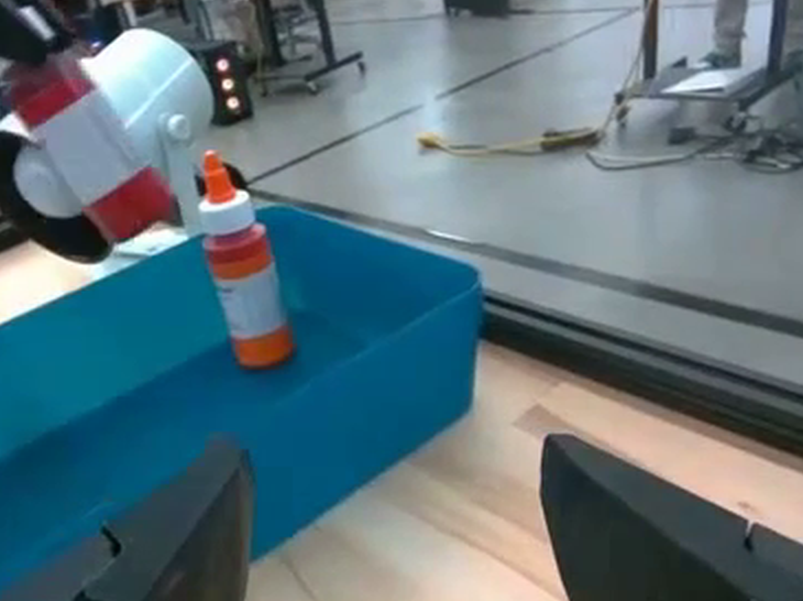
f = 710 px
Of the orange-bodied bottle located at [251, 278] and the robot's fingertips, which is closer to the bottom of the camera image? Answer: The robot's fingertips.
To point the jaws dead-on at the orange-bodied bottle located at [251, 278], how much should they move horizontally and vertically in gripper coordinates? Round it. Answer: Left by 5 cm, down by 5 cm.
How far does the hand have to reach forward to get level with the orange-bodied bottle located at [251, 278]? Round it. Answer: 27 cm.
